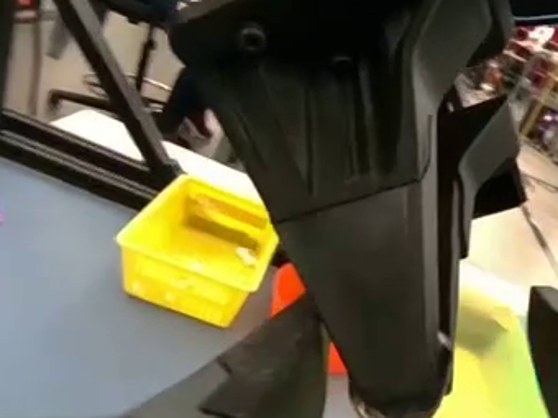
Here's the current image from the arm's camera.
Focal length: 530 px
Is pixel (253, 95) more in the foreground than pixel (210, 254)?
(a) Yes (b) No
Answer:
(a) Yes
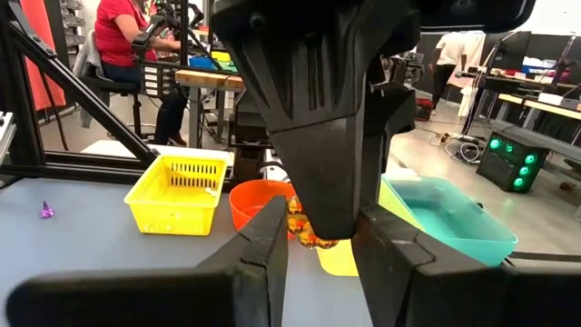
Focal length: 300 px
Is pixel (496, 263) more in the foreground than pixel (104, 44)?
(a) Yes (b) No
Answer:
(a) Yes
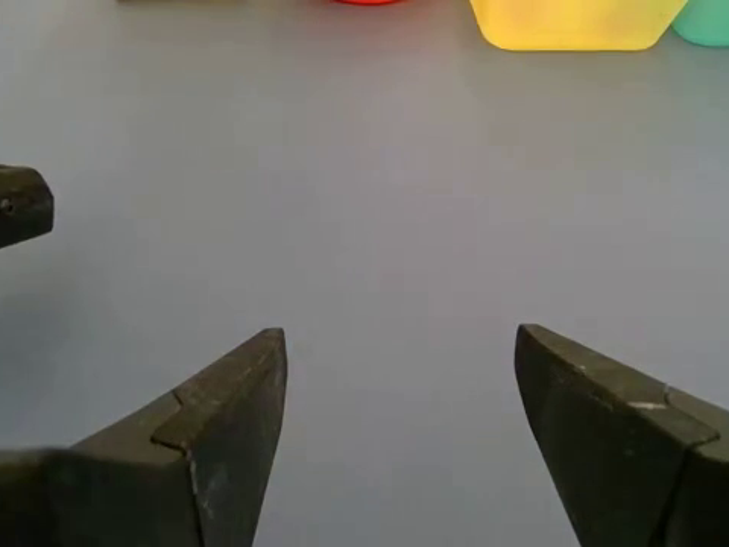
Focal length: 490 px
Is pixel (594, 505) more in the foreground than pixel (527, 82)?
(a) No (b) Yes
Answer:
(b) Yes
